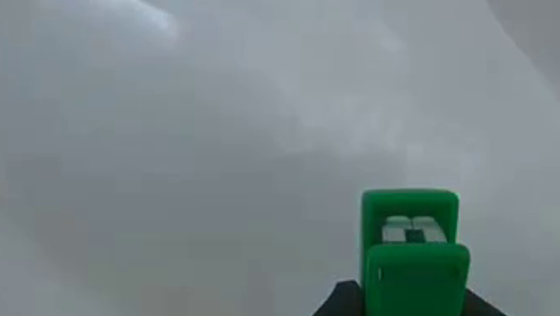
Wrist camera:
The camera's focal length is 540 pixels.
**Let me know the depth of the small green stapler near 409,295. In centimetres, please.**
approx. 8.6 centimetres

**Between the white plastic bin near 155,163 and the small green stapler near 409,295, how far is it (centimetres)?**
approx. 8.3 centimetres

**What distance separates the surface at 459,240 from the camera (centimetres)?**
approx. 15.8 centimetres

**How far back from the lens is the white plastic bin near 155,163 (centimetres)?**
approx. 14.6 centimetres

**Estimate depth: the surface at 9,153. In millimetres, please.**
approx. 142 millimetres

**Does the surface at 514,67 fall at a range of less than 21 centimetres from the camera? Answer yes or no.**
yes

